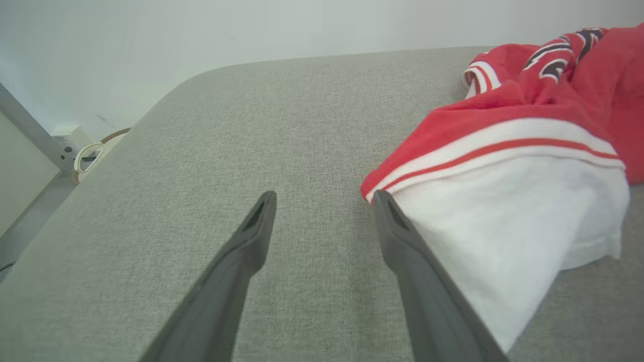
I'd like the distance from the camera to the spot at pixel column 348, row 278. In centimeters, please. 14 cm
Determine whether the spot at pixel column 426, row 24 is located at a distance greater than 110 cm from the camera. no
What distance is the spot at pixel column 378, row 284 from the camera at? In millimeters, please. 135 mm
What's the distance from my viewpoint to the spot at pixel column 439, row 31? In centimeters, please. 52 cm
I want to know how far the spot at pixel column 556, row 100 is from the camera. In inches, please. 5 in
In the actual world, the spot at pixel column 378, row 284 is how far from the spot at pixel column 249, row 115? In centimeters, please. 20 cm
